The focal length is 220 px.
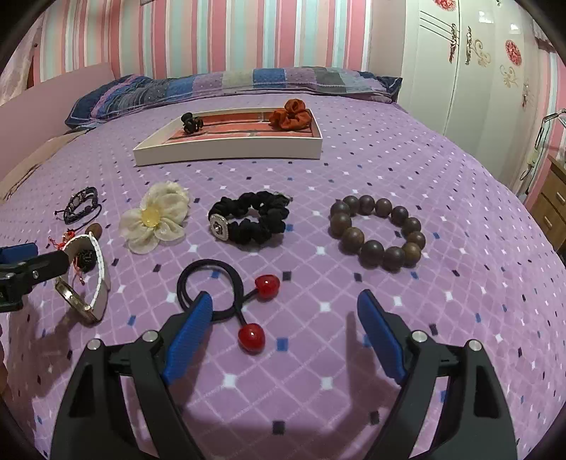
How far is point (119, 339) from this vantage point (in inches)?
4.07

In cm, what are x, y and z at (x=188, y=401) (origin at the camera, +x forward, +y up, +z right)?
(8.3, -9.1, -5.1)

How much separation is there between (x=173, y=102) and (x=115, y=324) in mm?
1197

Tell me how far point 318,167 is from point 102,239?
29.5 cm

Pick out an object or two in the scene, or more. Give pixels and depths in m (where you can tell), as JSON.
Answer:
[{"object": "white tray", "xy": [230, 150], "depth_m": 0.312}, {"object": "black scrunchie", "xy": [251, 219]}, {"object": "dark hair tie", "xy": [191, 124]}, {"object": "wooden bead bracelet", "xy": [378, 230]}, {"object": "white wardrobe", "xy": [470, 63]}, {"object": "cream flower scrunchie", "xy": [155, 219], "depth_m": 0.173}]

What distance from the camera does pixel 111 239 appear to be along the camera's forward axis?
0.588 feet

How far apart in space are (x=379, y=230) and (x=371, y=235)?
0.014 metres

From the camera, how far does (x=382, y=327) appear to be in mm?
79

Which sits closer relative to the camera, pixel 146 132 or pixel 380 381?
pixel 380 381

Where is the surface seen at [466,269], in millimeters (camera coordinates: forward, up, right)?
(153, -36, 177)

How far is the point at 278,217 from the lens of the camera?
0.537ft

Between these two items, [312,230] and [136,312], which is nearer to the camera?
[136,312]

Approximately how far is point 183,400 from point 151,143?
17.27 inches

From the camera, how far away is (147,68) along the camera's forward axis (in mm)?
1208

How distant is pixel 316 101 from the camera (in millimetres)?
756

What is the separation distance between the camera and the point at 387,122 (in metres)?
0.564

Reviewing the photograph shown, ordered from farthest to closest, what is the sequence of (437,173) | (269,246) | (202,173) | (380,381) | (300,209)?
(437,173)
(202,173)
(300,209)
(269,246)
(380,381)

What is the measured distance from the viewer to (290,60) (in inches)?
50.55
